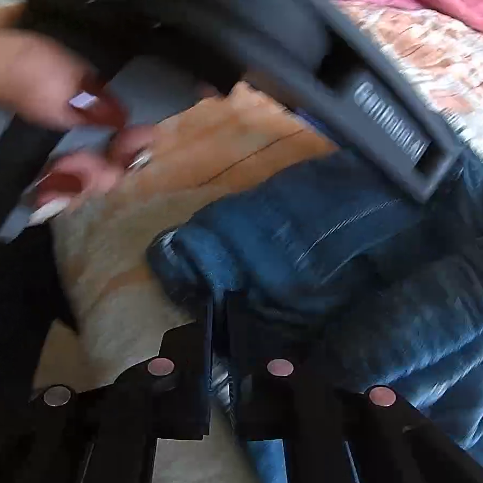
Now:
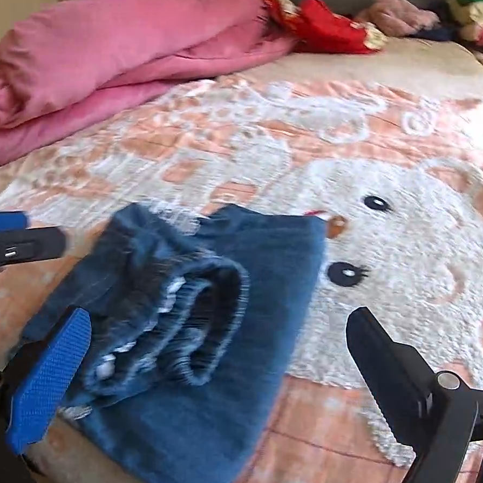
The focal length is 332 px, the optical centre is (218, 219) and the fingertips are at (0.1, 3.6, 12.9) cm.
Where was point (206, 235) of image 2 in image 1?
out of view
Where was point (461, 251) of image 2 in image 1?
out of view
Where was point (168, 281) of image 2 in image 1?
out of view
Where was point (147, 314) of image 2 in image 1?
[479, 317]
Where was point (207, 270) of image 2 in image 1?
out of view
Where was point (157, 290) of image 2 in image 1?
out of view
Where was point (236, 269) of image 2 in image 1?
out of view
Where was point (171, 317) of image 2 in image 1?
out of view
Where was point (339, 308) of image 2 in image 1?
out of view
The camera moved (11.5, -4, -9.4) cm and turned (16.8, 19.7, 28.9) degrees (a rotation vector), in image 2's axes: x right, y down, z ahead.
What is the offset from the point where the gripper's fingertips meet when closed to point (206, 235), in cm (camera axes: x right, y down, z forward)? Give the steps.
Match in image 1: out of view, so can't triangulate
Estimated depth ≈ 28.2 cm
Right of the camera = (x − centre x) × depth ÷ focal length = (206 − 218) × 28.2 ÷ 332 = -1.0 cm
Down from the camera = (y − centre y) × depth ÷ focal length = (235 − 219) × 28.2 ÷ 332 = 1.4 cm
From the fingertips = (right, down, depth) − fingertips = (-1.0, 1.4, 28.2) − (0.1, 3.6, 12.9) = (-1.1, -2.2, 15.3) cm
Between the fingers? no
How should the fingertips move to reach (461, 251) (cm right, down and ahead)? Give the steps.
Match in image 1: out of view, so can't triangulate
Estimated depth ≈ 23.4 cm
Right of the camera ≈ 21.5 cm
Down from the camera ≈ 2.8 cm
From the fingertips = (right, down, depth) − fingertips = (21.5, 2.8, 23.4) − (0.1, 3.6, 12.9) = (21.4, -0.8, 10.5) cm
Between the fingers? no
